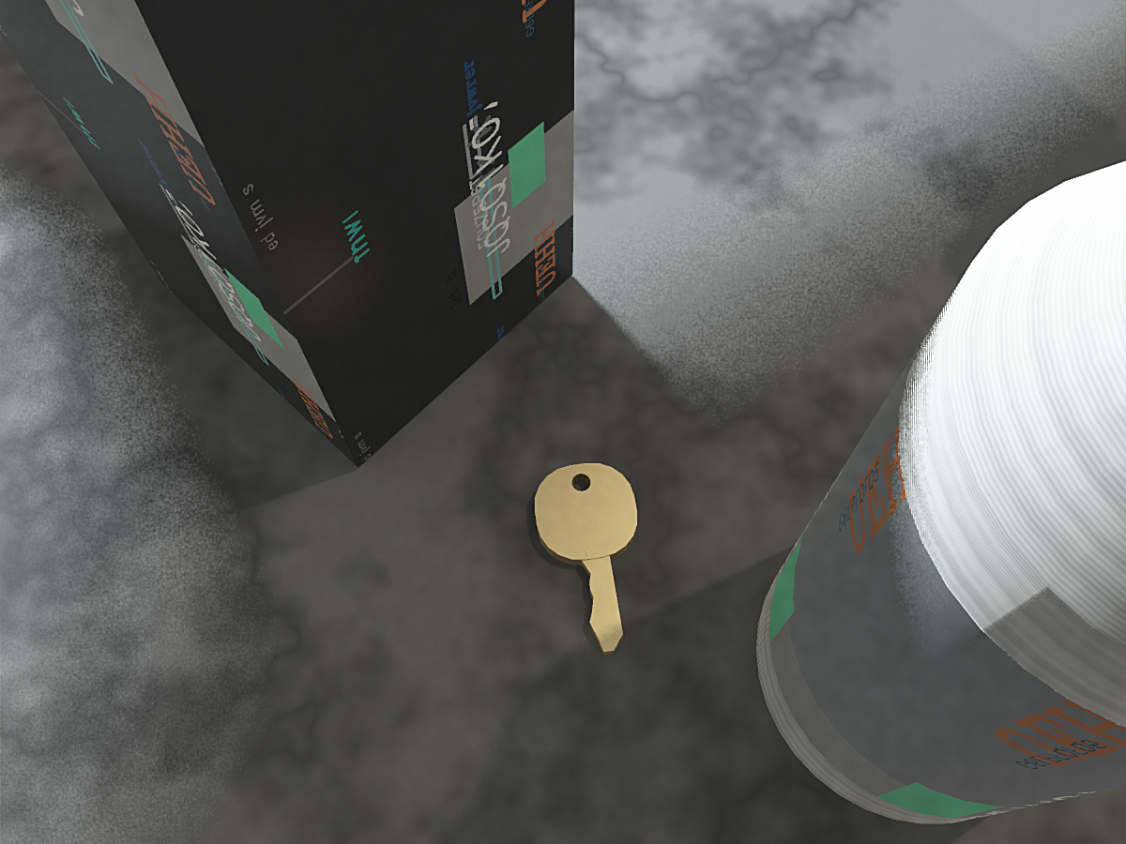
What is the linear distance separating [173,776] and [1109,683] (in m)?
0.165

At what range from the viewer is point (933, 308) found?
9.41 inches

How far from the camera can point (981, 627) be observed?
10.8 cm

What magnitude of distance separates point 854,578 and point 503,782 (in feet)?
0.297

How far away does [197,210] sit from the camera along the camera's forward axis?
0.515 feet

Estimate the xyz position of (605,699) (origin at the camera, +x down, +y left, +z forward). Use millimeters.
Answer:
(54, -8, 201)

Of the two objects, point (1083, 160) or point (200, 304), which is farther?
point (1083, 160)

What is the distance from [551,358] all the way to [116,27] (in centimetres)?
12.8

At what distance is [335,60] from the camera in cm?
13.6

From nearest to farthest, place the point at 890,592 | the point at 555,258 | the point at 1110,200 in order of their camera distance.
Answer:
the point at 1110,200
the point at 890,592
the point at 555,258

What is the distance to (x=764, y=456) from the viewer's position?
0.732 feet

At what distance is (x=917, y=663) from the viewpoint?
0.126 metres

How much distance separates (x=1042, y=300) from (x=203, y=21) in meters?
0.094

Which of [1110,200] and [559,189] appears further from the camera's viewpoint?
[559,189]

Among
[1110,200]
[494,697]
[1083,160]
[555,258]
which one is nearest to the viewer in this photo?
[1110,200]

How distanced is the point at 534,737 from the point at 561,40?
128mm

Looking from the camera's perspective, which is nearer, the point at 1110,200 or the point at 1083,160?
the point at 1110,200

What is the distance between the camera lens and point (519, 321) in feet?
0.776

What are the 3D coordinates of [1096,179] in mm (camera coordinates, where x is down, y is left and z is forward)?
(-24, -53, 102)

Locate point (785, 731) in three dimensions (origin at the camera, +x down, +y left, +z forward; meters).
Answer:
(0.059, -0.042, 0.194)

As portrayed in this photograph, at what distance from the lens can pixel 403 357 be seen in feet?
0.671

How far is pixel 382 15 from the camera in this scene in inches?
5.40

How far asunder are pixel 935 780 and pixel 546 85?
0.129 meters
